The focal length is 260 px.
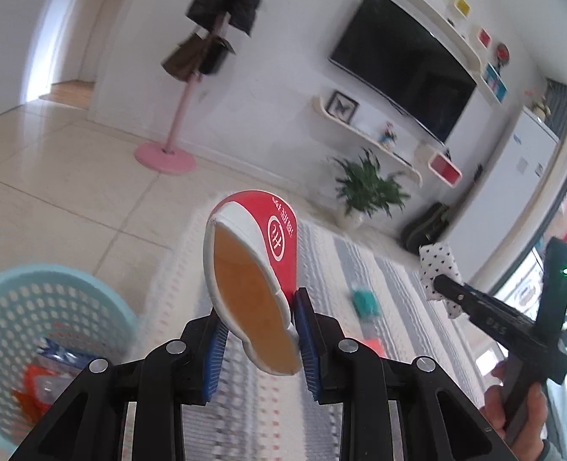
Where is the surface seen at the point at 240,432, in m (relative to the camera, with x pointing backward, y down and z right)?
(-0.174, 0.175, -0.034)

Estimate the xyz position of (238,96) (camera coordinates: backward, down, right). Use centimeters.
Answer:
(-139.4, -80.2, -25.6)

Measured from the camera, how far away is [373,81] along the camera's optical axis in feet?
4.437

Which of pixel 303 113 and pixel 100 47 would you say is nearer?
pixel 303 113

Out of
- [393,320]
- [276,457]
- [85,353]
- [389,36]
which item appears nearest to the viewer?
[276,457]

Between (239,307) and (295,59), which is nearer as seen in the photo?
(239,307)

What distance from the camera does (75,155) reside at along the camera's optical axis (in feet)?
3.116

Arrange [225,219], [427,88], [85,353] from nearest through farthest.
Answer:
[225,219] → [85,353] → [427,88]

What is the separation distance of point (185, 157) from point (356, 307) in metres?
1.330

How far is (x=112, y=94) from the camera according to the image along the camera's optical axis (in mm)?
1234

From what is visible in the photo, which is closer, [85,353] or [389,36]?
[85,353]

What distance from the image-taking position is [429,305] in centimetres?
55.0

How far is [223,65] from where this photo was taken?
4.184ft

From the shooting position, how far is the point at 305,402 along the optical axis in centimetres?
22.8

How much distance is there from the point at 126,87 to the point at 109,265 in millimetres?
1246

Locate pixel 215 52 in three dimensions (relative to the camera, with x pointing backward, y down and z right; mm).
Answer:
(-1006, -857, -309)

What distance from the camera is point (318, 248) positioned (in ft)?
1.623

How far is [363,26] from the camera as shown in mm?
1139

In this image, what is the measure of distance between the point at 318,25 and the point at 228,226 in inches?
64.95

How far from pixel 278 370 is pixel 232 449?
5.49 inches

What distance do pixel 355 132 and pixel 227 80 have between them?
832 millimetres

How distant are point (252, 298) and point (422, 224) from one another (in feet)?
7.123

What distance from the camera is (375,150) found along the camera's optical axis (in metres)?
1.663
